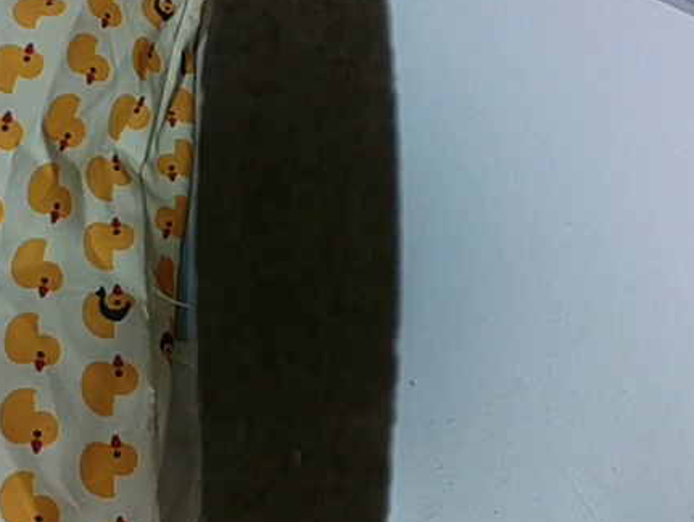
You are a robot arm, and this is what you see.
Point x=137, y=216 appears at a camera distance of 15 centimeters.
Out of point x=10, y=107 and point x=538, y=87, the one further from the camera is point x=538, y=87.
Ranking point x=152, y=211 and point x=540, y=237 by depth, the farther comes out as point x=540, y=237.
The distance separating point x=10, y=107 and point x=152, y=211 is roughly 5 centimeters.
A string stretched from point x=540, y=237 to point x=517, y=157 would measure 5 centimeters.
From the viewpoint of this photo, point x=517, y=157 is 34 centimeters away.
From the viewpoint of this photo, point x=612, y=410 is 31 centimeters away.
Measured point to point, point x=538, y=87 and point x=137, y=216 are 30 centimeters apart.
